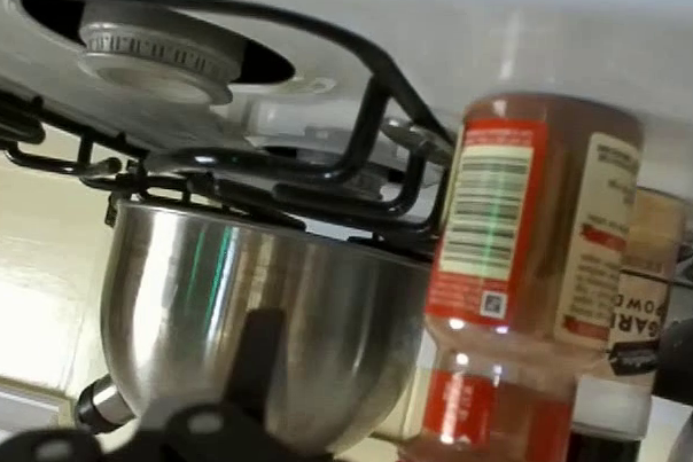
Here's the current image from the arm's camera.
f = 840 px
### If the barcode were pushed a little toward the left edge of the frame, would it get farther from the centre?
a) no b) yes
a)

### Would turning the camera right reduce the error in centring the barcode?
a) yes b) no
a)

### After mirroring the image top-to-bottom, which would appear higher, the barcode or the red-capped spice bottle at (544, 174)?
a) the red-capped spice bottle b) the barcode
b)

